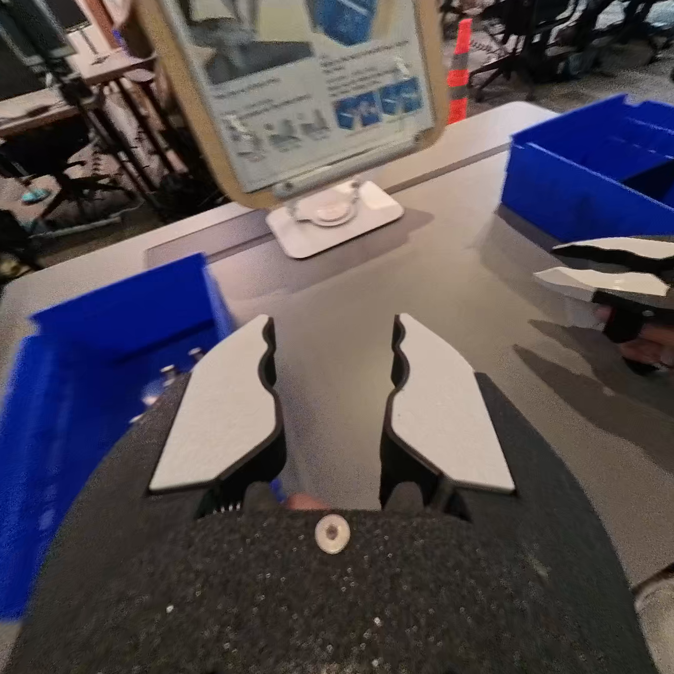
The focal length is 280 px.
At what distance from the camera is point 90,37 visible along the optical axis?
312.3 centimetres

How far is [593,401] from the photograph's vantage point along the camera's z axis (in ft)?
0.955

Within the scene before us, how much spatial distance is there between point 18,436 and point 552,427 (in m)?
0.510

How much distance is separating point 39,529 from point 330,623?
0.346m

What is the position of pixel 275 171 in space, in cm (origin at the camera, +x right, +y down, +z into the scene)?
(-7.9, -21.1, 35.9)

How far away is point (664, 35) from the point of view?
2.463 m

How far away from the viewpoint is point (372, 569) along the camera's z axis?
0.045 m

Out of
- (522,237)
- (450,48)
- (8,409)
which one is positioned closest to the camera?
(8,409)

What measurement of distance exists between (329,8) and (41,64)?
161.1cm

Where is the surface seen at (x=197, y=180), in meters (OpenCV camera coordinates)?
(-0.952, -1.067, 1.930)

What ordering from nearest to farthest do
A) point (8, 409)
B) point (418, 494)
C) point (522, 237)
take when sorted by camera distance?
point (418, 494) → point (8, 409) → point (522, 237)

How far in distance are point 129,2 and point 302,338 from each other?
6.105ft

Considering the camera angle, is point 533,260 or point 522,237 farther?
point 522,237

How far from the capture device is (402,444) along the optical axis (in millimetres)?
68

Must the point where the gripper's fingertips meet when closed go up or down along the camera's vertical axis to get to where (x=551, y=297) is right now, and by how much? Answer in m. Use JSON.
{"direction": "up", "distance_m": 0.042}

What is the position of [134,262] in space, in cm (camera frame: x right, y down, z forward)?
(-38.7, -14.3, 53.9)

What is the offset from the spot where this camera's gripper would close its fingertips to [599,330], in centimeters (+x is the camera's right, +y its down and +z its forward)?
(31.0, 0.1, 19.1)

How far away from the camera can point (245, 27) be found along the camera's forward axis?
0.305m

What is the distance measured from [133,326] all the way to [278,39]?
38.8 centimetres

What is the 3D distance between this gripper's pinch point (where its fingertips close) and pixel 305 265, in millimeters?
348

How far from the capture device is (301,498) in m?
0.269

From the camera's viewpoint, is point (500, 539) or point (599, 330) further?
point (599, 330)

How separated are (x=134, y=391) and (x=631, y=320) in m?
0.538

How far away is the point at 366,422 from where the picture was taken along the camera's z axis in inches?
12.24

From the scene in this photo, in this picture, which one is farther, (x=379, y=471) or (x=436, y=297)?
(x=436, y=297)

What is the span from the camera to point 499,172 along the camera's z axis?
0.542 m

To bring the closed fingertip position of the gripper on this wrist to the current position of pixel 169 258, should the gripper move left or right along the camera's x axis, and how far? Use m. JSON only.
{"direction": "left", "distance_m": 0.314}
